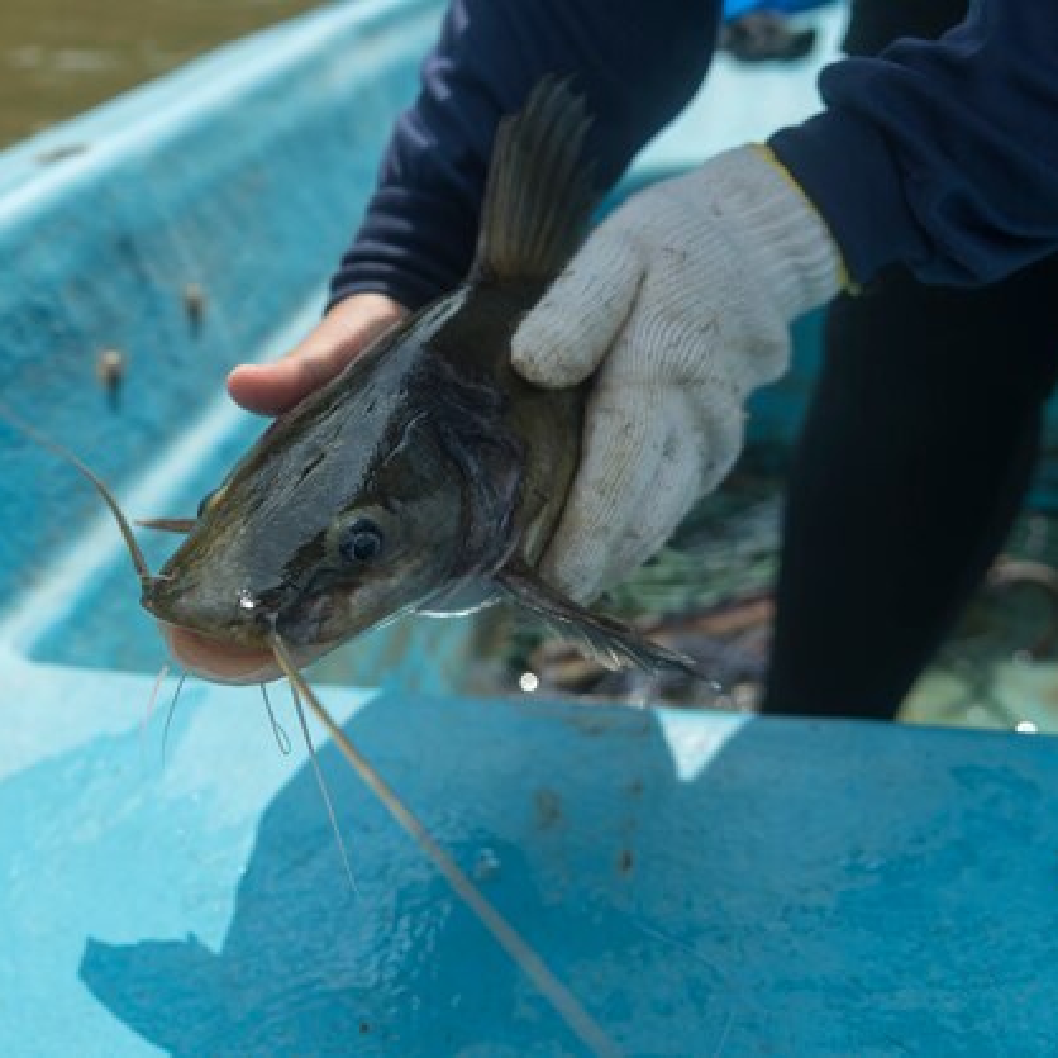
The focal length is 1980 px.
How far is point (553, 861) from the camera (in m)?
0.684
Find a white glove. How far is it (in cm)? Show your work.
Pixel: (672, 350)
Opposite edges: (560, 588), (763, 148)
Size in pixels = sqrt((763 - 560)**2 + (588 - 148)**2) = 485 px
Physical size ~ 16.7 cm
Depth = focal length * physical size / size in pixels = 1980 * 16.7 / 485 = 68.2 cm
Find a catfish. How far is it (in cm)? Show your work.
Pixel: (411, 454)
Opposite edges: (254, 677), (588, 120)
Size in pixels = sqrt((588 - 254)**2 + (677 - 120)**2) = 649 px
Physical size ~ 21.9 cm
Depth = focal length * physical size / size in pixels = 1980 * 21.9 / 649 = 66.8 cm
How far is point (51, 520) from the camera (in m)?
0.876
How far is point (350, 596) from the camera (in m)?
0.632
